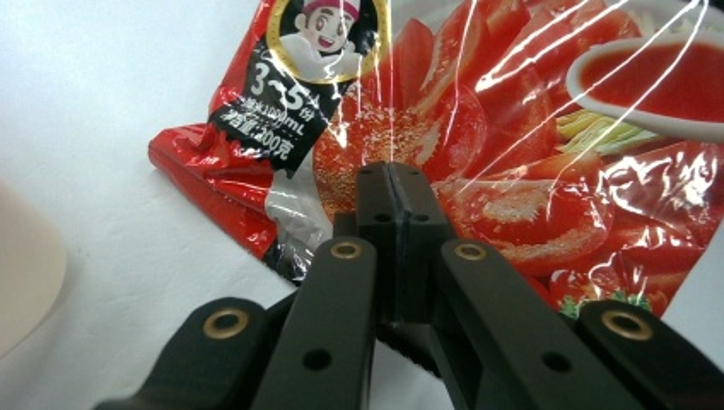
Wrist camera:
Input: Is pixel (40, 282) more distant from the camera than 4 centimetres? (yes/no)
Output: yes
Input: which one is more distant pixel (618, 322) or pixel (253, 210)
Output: pixel (253, 210)
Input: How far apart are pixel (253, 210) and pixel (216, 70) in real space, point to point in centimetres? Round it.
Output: 8 centimetres
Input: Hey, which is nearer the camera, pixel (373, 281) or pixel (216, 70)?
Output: pixel (373, 281)
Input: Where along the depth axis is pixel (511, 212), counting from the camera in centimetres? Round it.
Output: 10 centimetres
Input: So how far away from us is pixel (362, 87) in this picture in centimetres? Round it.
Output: 11 centimetres
